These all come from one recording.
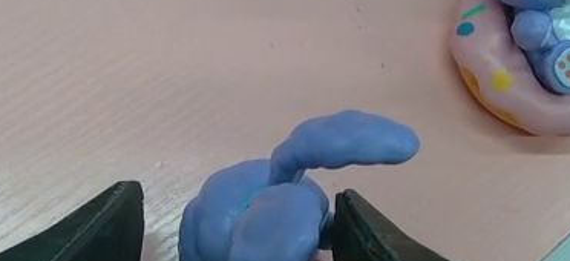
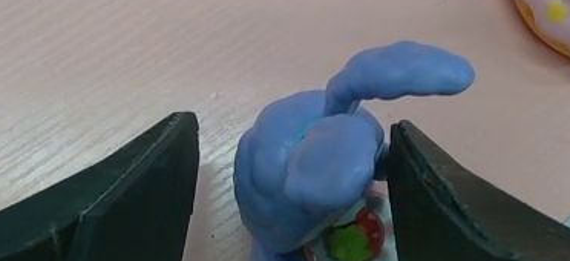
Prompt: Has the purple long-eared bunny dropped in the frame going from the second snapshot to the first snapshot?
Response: yes

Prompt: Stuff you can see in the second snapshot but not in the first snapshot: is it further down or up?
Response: down

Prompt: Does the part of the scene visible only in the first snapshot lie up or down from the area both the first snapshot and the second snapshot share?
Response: up

